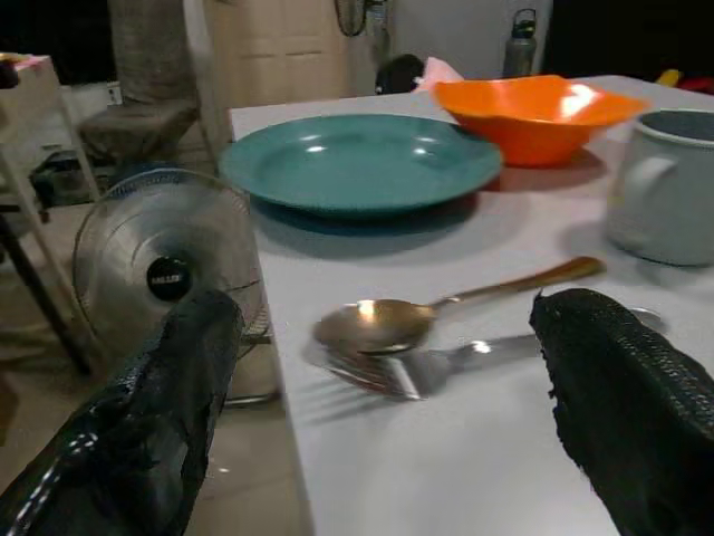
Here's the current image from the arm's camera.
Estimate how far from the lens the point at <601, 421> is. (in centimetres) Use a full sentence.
The point at <601, 421> appears at a camera distance of 7.5 centimetres.

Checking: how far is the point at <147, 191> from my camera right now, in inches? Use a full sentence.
The point at <147, 191> is at a depth of 36.4 inches.

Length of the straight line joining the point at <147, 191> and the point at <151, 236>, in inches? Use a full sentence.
A straight line from the point at <147, 191> to the point at <151, 236> would be 3.7 inches long.

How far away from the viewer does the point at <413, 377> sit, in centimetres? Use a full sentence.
The range from the camera to the point at <413, 377> is 21.1 centimetres.

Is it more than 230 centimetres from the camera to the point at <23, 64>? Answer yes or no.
No.

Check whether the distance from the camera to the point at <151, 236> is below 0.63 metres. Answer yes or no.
No.

